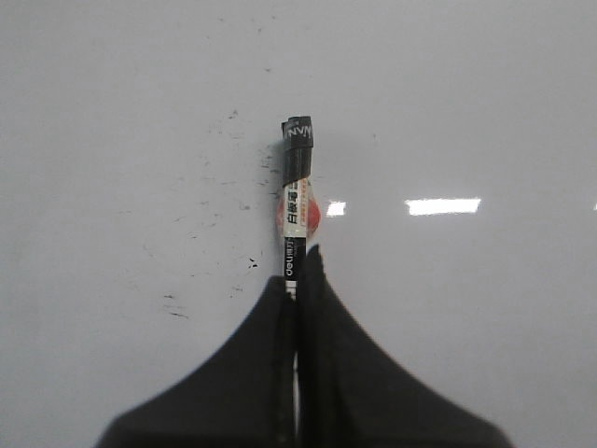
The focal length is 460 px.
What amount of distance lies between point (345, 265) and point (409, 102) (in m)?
0.128

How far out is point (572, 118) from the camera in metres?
0.335

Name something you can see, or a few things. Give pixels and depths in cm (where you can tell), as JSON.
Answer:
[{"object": "black marker", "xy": [297, 178]}, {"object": "board", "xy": [466, 93], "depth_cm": 33.6}]

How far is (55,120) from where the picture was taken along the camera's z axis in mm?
327

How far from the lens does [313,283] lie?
11.1 centimetres

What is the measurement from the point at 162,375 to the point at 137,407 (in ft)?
0.927

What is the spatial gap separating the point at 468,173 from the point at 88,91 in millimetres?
279

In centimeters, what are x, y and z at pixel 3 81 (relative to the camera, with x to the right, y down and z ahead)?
(-21.0, -8.6, 32.7)

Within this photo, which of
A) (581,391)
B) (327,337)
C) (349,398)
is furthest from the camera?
(581,391)

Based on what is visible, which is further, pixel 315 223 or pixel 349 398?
pixel 315 223

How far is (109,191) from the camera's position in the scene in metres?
0.325

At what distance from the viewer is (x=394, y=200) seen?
0.330m

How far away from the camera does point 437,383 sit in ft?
1.042

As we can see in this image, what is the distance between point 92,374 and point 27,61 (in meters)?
0.226

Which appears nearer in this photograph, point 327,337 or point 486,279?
point 327,337

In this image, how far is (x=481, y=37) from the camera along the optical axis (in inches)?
13.36

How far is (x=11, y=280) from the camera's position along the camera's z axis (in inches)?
12.53

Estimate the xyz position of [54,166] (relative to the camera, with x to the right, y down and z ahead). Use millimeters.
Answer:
(-172, -26, 325)
